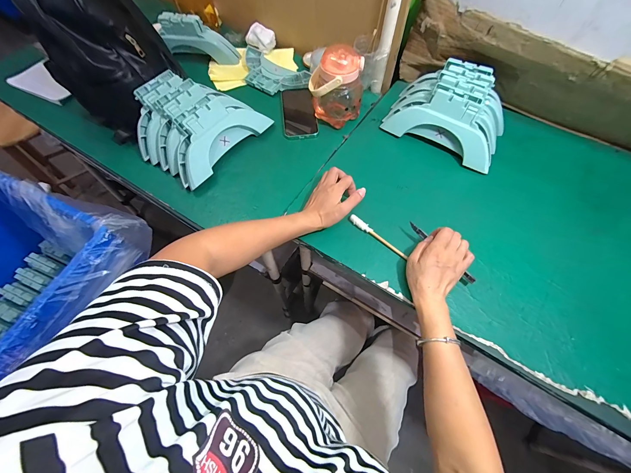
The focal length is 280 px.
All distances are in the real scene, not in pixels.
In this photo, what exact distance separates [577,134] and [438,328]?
662 mm

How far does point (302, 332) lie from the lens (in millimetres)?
653

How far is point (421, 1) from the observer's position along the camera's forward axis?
0.587 metres

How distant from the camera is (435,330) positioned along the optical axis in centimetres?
41.3

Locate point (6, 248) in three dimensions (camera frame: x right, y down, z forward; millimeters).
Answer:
(-866, 34, 776)

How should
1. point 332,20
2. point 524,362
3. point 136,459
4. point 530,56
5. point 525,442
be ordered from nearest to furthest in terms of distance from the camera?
point 136,459, point 524,362, point 530,56, point 332,20, point 525,442

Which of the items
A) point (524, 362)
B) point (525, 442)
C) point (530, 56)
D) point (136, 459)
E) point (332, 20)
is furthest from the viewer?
point (525, 442)

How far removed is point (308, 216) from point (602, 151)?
0.712 metres

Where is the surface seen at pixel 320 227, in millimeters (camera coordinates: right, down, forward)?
(9, -17, 502)

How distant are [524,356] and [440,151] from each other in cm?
42.8

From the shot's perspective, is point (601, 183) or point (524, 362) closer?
point (524, 362)

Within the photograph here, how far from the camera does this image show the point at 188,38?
73.9cm

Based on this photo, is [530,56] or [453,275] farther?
[530,56]

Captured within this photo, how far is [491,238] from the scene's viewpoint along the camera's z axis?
20.91 inches

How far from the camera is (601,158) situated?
623mm

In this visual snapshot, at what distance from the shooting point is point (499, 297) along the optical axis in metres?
0.479

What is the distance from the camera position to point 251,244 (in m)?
0.399

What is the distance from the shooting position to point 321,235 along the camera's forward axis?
0.529 m

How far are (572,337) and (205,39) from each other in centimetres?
103.0

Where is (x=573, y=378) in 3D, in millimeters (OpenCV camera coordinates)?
(389, 215, 418)

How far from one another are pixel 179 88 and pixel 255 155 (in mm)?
211

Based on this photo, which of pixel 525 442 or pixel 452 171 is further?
pixel 525 442

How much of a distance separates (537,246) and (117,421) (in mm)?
648
